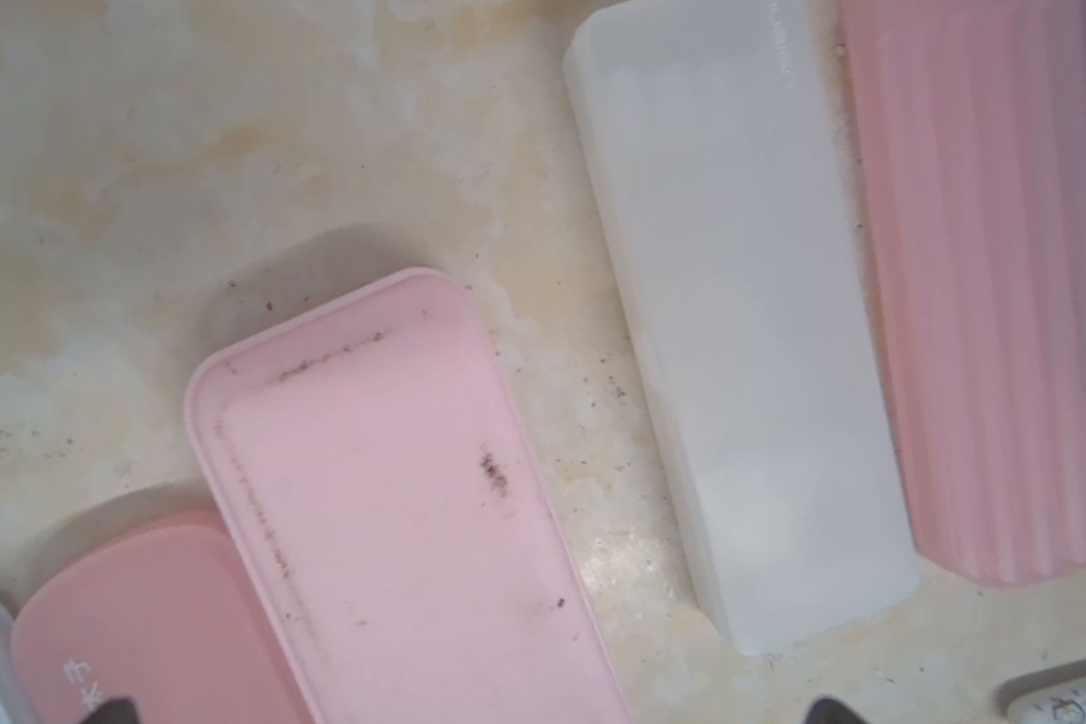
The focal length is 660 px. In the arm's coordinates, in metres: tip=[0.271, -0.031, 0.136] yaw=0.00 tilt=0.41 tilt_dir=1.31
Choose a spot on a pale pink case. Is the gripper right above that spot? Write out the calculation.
Pale pink case: pixel (405, 537)
Spot straight below the gripper: (408, 496)
Offset right in the image ≈ -0.001 m
Offset up in the image ≈ -0.011 m
Image right, in the arm's axes = (cos(yaw), sin(yaw)) = (cos(0.00), sin(0.00)) = (1.000, 0.000)
Image up, in the arm's axes = (-sin(yaw), cos(yaw)) = (0.000, 1.000)
Move = offset right * image right + offset up * image up = -0.001 * (1.000, 0.000) + (-0.011) * (0.000, 1.000) = (-0.001, -0.011) m
Target = tip + move = (0.271, -0.031) + (-0.001, -0.011) = (0.270, -0.042) m
Length of the move = sqrt((-0.001)^2 + (-0.011)^2) = 0.011 m
Lined up (within 0.02 m)? 0.011 < 0.02, so yes
